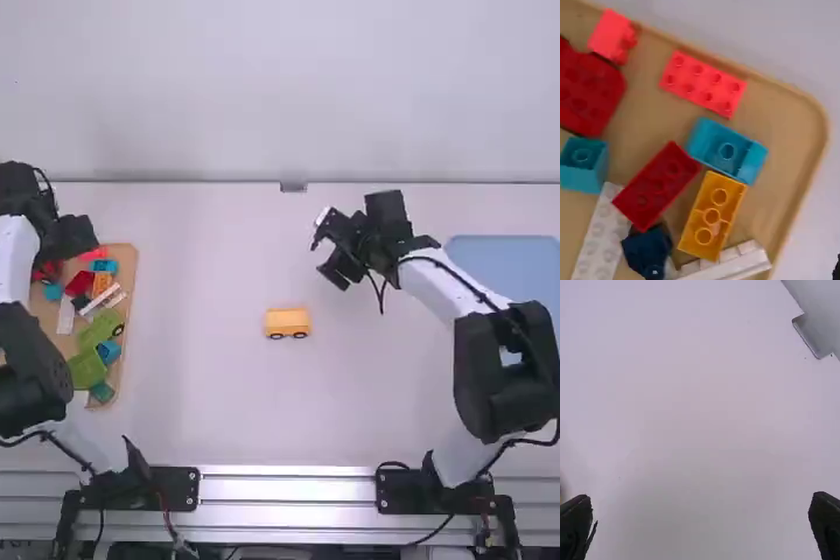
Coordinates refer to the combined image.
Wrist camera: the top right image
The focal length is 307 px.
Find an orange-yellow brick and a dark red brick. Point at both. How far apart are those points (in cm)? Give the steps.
Orange-yellow brick: pixel (713, 214), depth ≈ 23.4 cm
Dark red brick: pixel (656, 186), depth ≈ 22.6 cm
Gap in the image plane ≈ 4.8 cm
Depth gap = 23.4 − 22.6 = 0.8 cm
Distance = √(gap in the image plane² + depth gap²) = √(4.8² + 0.8²) = 4.9 cm
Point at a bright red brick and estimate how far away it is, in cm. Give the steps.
Location: (704, 83)
Edges: (665, 67), (738, 100)
Apparent span = √((738 − 665)² + (100 − 67)²) = 80 px
Physical span ≈ 6.5 cm
Depth = focal length × physical span / apparent span = 307 × 6.5 / 80 = 24.9 cm
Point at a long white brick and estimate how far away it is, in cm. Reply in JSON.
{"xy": [599, 246], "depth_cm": 24.6}
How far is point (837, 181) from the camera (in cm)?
25.5
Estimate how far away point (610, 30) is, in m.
0.224
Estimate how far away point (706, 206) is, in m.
0.234
